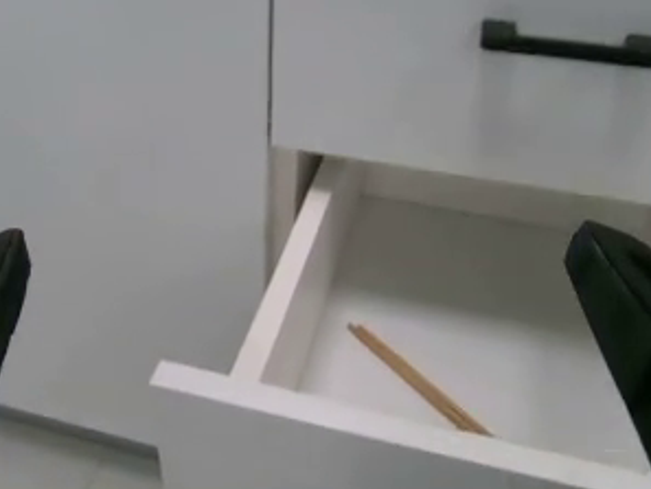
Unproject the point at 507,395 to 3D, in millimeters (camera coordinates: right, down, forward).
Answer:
(150, 127, 601)

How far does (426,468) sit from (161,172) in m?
0.330

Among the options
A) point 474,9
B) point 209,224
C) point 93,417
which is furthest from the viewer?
point 93,417

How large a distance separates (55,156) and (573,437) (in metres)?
0.479

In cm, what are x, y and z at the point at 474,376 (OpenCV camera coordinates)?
(12.5, 11.3, 61.5)

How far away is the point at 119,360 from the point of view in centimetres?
72.1

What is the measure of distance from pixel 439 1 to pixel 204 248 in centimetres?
27.8

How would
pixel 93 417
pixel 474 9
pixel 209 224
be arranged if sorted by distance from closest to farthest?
pixel 474 9 < pixel 209 224 < pixel 93 417

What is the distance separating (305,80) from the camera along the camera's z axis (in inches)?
19.97

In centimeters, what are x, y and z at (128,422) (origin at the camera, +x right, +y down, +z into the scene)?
(-22.5, 20.2, 78.0)

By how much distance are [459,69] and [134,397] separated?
488 mm

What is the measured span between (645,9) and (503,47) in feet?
0.266

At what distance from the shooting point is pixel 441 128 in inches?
20.06

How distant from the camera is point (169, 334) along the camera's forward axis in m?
0.684

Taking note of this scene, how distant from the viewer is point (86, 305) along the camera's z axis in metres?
0.684

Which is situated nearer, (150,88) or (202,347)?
(150,88)

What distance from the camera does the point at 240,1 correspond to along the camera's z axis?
484 mm

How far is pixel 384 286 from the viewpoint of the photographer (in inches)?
26.96

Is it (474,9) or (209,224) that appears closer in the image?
(474,9)

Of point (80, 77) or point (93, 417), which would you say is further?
point (93, 417)

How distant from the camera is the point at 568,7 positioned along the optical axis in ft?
1.478

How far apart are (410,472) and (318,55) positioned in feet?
0.924

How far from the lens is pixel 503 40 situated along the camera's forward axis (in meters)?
0.449
